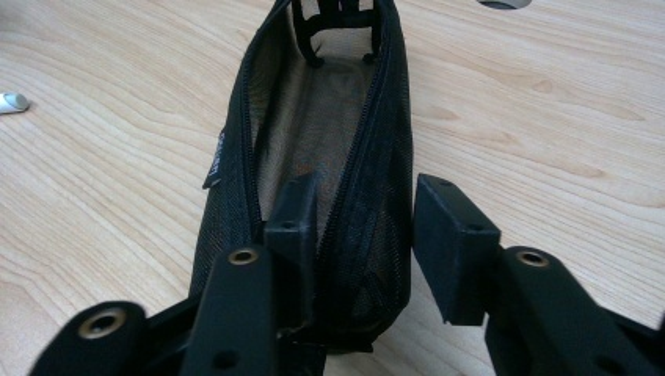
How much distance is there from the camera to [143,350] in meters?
0.057

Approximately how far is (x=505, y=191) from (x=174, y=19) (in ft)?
0.972

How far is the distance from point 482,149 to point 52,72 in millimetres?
313

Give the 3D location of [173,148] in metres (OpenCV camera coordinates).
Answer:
(-0.097, -0.024, 0.208)

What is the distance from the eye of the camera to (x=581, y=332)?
51 mm

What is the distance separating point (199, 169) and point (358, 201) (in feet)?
0.439

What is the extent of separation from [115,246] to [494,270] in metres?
0.174

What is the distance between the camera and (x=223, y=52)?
0.263 m

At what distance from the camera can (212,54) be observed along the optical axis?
0.263m

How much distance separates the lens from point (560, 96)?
0.220 metres

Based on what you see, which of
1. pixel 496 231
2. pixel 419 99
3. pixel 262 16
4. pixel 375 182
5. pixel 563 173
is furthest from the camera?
pixel 262 16

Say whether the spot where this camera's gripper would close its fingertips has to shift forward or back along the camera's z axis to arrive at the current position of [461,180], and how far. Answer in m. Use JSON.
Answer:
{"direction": "forward", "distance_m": 0.073}

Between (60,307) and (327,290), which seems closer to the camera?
(327,290)

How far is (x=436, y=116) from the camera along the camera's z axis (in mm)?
214

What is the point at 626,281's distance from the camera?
15.0cm

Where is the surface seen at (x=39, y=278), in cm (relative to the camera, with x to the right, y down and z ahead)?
(-14.0, 4.4, 16.2)

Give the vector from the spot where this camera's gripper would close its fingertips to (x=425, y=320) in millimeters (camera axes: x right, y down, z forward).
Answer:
(31, 50, 32)

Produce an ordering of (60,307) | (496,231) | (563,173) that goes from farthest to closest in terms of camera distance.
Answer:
1. (563,173)
2. (60,307)
3. (496,231)

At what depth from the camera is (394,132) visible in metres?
0.115

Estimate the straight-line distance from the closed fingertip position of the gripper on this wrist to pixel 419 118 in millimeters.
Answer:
122

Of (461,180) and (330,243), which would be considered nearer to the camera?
(330,243)

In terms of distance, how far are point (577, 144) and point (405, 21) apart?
162 mm

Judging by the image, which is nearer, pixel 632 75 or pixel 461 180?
pixel 461 180

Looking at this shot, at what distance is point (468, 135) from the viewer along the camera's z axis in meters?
0.204

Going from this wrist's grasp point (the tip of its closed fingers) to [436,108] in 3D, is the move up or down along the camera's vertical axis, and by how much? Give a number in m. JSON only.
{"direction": "up", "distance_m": 0.057}

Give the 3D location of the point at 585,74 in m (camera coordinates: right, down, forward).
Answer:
(0.174, -0.078, 0.232)

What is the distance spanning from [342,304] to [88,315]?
5.2cm
